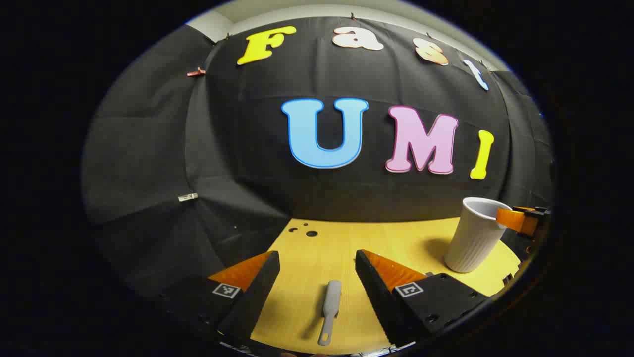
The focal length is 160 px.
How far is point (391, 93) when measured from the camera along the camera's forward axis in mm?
437

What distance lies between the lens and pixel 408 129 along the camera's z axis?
473 mm

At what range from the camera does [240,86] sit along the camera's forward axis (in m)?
0.458

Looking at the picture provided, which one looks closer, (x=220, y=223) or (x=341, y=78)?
(x=341, y=78)

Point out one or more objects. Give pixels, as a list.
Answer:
- garbage bin (474,241)
- wooden table (327,243)
- small broom (331,310)

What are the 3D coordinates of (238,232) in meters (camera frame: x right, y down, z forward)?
(-0.381, 0.284, 0.671)

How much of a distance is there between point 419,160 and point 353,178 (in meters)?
0.275

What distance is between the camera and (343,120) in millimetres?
493

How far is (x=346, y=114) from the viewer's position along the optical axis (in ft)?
1.586

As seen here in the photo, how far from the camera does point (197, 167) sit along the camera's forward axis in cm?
52.0

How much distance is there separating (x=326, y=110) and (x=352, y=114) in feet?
0.296

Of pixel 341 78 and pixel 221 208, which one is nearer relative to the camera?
pixel 341 78

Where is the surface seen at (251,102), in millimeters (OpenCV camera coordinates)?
(-242, -332, 487)

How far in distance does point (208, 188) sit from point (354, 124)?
0.650 meters

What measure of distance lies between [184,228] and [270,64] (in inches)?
32.16

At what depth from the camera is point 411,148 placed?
1.640ft

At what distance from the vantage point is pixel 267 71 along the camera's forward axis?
43.3 centimetres
